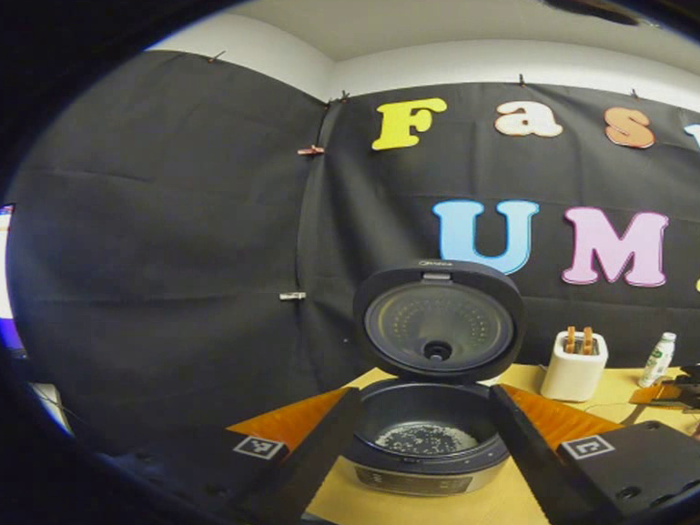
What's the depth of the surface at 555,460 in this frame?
The surface at 555,460 appears at a camera distance of 5cm.
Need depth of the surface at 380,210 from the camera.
The distance from the camera to the surface at 380,210 is 100cm.
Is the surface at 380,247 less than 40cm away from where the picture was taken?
no
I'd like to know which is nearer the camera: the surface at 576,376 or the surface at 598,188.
Looking at the surface at 576,376 and the surface at 598,188, the camera sits closer to the surface at 576,376.
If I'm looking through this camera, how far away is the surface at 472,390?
The distance between the lens and the surface at 472,390 is 39cm.
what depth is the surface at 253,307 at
The surface at 253,307 is at a depth of 103cm.
